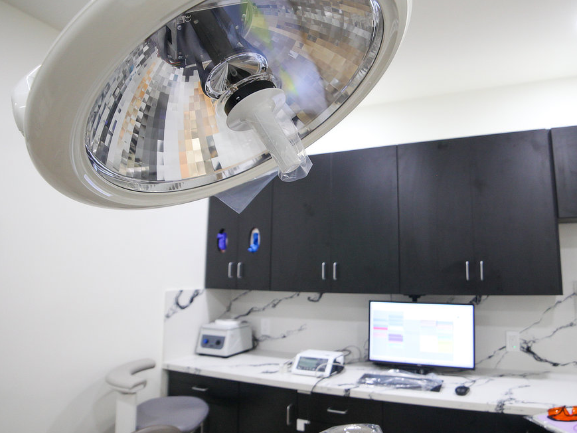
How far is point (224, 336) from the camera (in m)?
2.92
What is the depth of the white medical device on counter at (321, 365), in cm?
245.3
